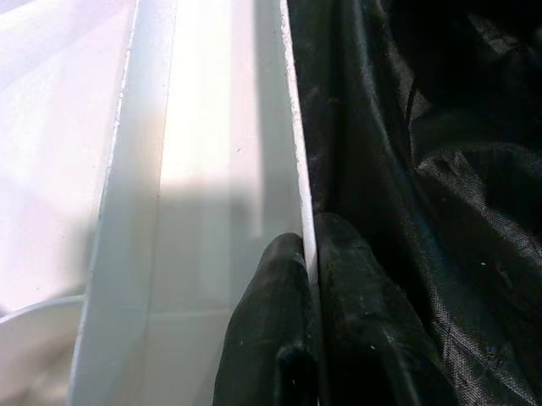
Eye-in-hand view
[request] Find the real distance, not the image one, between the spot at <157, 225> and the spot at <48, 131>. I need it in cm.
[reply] 9.4 cm
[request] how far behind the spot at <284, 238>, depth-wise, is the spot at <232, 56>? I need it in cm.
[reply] 9.8 cm
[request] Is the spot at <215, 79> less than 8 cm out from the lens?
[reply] no
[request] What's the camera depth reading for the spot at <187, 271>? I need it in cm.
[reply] 13.3 cm
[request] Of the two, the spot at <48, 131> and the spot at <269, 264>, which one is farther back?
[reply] the spot at <48, 131>
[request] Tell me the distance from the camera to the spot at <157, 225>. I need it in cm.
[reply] 14.5 cm
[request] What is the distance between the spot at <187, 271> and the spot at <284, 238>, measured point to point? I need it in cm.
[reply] 6.5 cm
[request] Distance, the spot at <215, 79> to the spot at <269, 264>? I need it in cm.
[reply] 13.1 cm
